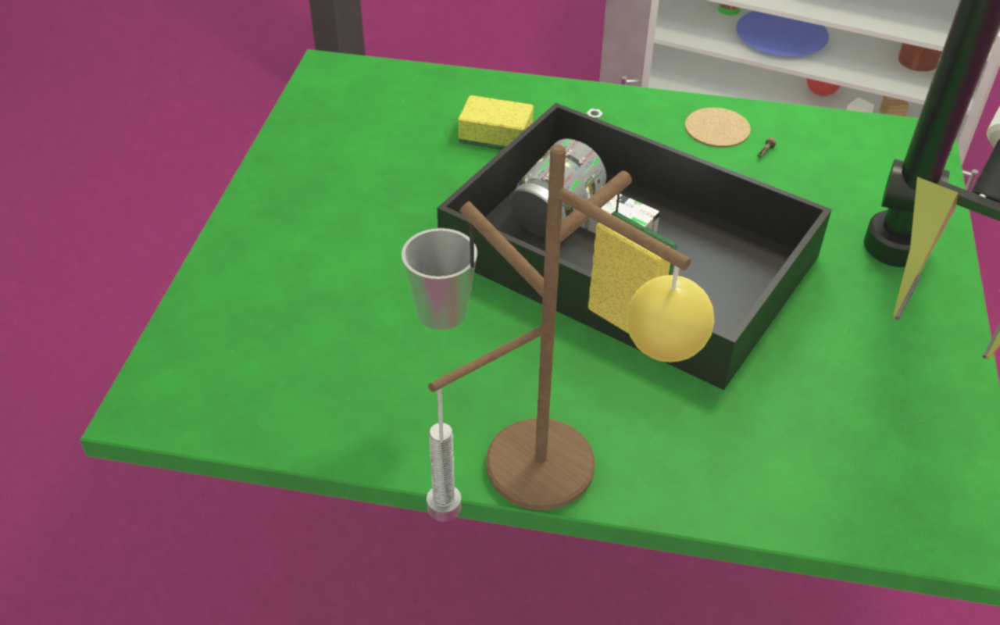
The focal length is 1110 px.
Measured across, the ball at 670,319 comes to 0.06 m.
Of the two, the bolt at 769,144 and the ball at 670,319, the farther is the bolt.
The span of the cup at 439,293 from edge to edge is 0.06 m.
